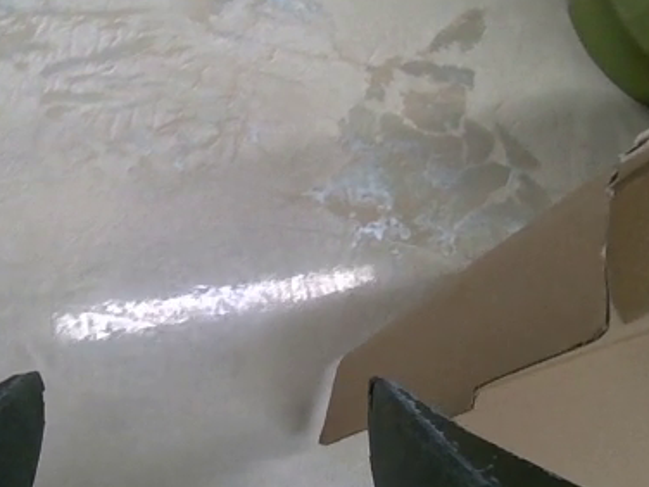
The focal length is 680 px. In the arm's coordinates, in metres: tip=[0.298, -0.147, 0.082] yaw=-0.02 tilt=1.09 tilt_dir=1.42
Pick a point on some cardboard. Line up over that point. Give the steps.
Cardboard: at (511, 354)
Where the gripper would land: (158, 410)
Offset right in the image ≈ 0.072 m
Offset up in the image ≈ 0.010 m
Image right, in the arm's axes = (cos(yaw), sin(yaw)) = (cos(-0.02), sin(-0.02)) = (1.000, -0.020)
Image up, in the arm's axes = (-sin(yaw), cos(yaw)) = (0.020, 1.000)
Move = offset right × image right + offset up × image up = 0.072 × (1.000, -0.020) + 0.010 × (0.020, 1.000) = (0.072, 0.009) m
Target = tip + move = (0.298, -0.147) + (0.072, 0.009) = (0.370, -0.138) m
Length of the move = √(0.072² + 0.009²) = 0.073 m
Lined up to begin with (within 0.02 m)? 0.073 ≥ 0.02, so no
